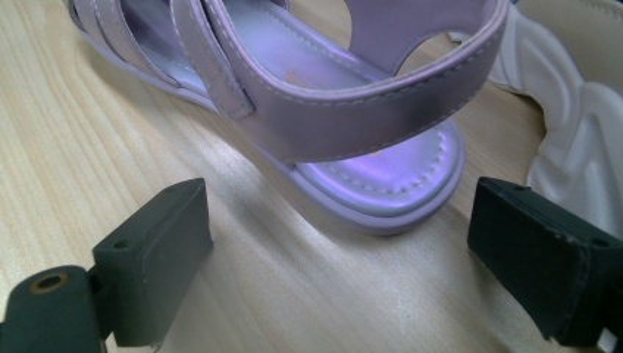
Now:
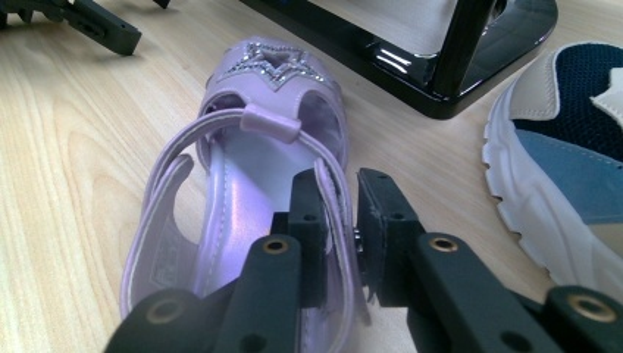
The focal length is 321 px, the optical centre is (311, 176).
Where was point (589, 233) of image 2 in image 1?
[515, 8]
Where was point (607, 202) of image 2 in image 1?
out of view
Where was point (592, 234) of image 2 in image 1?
[517, 9]
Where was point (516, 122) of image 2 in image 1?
out of view
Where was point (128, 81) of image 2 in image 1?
out of view
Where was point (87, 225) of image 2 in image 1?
[42, 45]
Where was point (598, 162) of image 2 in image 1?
out of view
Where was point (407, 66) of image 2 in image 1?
out of view
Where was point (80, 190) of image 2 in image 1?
[31, 18]
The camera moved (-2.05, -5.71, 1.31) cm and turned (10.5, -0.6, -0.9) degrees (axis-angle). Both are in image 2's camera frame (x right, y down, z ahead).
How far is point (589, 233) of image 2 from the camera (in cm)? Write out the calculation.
Same point in image 1: (515, 8)
Lens distortion: small
With the camera's turn undone = (515, 8) rotated by (-10.5, 0.6, 0.9) degrees = (507, 79)
Shift in y = 79 - 233 = -154 px
Pixels from centre = 79 - 176 = -97 px
Depth = (focal length × move down - pixels from centre × move ahead) / shift = (321 × (-5.71) - (-97) × 1.31) / (-154) = (-1832.91 - (-127.07)) / (-154) = -1705.84 / (-154) = 11.1 cm
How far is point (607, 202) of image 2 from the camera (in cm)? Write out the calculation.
Same point in image 1: out of view, so can't triangulate
Estimated depth ≈ 10.3 cm
